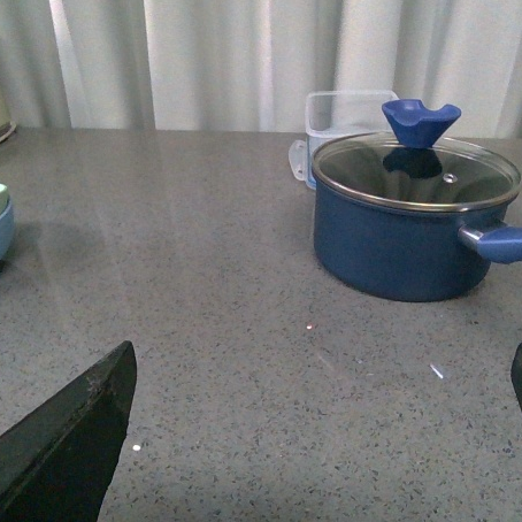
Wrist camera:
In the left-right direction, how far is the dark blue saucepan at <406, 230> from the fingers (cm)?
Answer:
8.5 to the right
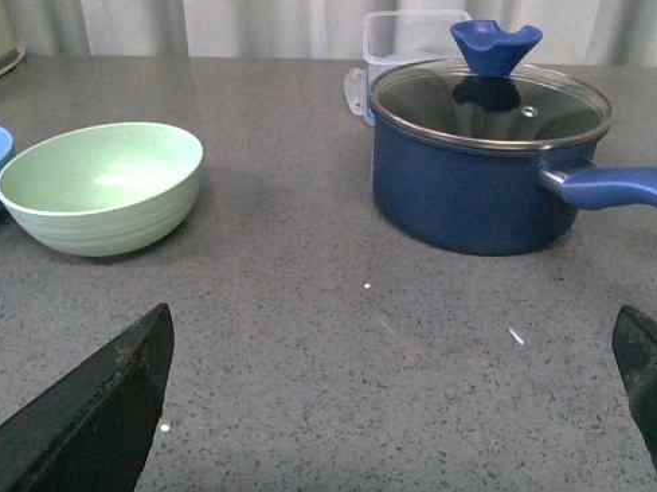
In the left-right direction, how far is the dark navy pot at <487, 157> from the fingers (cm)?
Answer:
8.1 to the right
